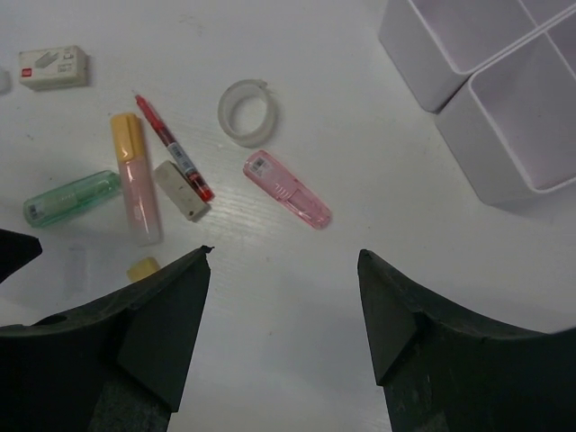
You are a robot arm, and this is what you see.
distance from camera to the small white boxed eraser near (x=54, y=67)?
Approximately 31.1 cm.
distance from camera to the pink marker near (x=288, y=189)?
Approximately 29.8 cm.
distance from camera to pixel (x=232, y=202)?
Approximately 30.9 cm.
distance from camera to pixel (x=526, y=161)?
Approximately 29.1 cm.
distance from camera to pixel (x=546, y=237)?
Approximately 29.8 cm.
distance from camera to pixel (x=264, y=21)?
Approximately 32.6 cm.
